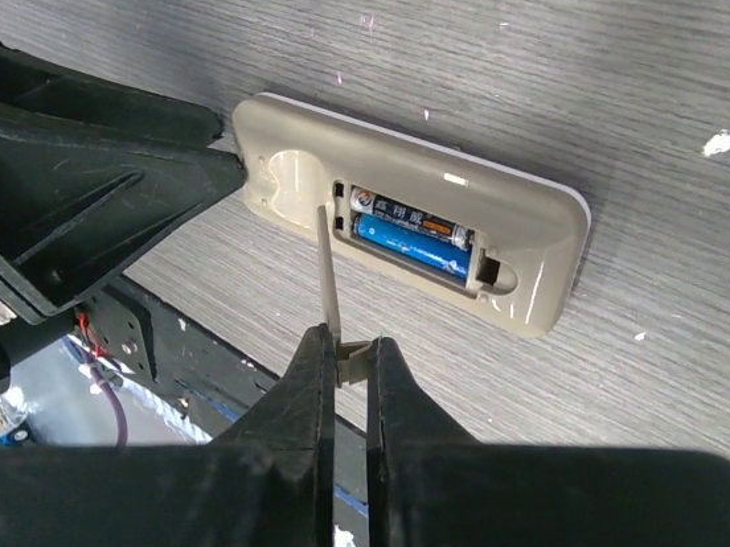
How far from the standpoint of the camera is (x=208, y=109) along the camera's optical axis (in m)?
0.23

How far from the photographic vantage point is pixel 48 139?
165 mm

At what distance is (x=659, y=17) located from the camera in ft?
0.43

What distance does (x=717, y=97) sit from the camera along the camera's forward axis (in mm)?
131

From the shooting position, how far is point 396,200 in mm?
179

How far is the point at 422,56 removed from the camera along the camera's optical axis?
17.2 centimetres

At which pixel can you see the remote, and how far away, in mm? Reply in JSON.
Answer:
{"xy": [287, 177], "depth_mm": 197}

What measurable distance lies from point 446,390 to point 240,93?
0.481ft

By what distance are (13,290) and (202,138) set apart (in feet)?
0.30

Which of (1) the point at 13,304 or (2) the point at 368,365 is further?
(1) the point at 13,304

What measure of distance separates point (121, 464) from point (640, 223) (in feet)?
0.51

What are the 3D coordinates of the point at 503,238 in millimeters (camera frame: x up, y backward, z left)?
(10, -163, -39)

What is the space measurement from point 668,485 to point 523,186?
132mm

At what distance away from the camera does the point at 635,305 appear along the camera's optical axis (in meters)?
0.17

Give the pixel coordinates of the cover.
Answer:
[329,276]

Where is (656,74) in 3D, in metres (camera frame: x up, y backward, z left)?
(0.048, -0.137, -0.070)

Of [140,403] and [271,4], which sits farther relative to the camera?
[140,403]

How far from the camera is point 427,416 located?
0.289ft

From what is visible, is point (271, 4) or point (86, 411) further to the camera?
point (86, 411)
